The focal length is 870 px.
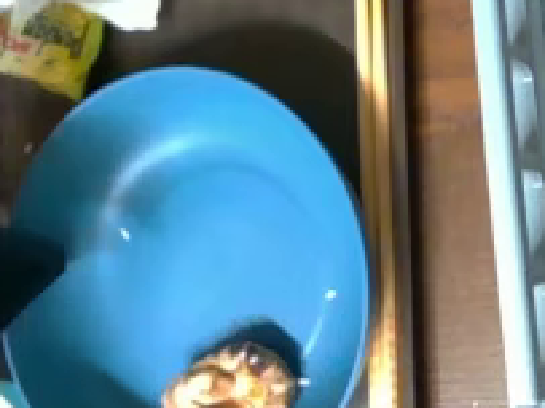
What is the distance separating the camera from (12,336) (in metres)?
0.464

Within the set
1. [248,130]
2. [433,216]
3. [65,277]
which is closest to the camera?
[433,216]

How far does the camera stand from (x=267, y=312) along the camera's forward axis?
432mm

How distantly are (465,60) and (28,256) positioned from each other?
23.0cm

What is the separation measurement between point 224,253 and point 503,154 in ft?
0.647

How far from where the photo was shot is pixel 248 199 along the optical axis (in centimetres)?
44.0

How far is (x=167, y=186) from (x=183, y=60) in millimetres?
67

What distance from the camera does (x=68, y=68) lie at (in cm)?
50.3

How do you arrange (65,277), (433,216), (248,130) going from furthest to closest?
(65,277) → (248,130) → (433,216)

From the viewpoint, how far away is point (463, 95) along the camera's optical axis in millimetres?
392

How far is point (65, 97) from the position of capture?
0.511 m

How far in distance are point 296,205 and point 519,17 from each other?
0.159 meters

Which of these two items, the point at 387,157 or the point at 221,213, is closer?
the point at 387,157

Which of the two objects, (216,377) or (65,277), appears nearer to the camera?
(216,377)

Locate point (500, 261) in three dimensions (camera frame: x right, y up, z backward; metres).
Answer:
(0.075, -0.019, -0.281)

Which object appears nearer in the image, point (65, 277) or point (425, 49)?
point (425, 49)

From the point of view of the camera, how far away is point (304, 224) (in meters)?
0.422

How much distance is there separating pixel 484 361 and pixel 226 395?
122 millimetres

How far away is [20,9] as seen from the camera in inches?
20.04

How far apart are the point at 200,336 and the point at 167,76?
0.429ft

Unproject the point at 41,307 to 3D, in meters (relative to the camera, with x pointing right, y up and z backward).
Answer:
(-0.116, -0.052, -0.473)

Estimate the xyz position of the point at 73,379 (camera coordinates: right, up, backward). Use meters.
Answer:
(-0.097, -0.088, -0.465)

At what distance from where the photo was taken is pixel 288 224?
1.401 ft
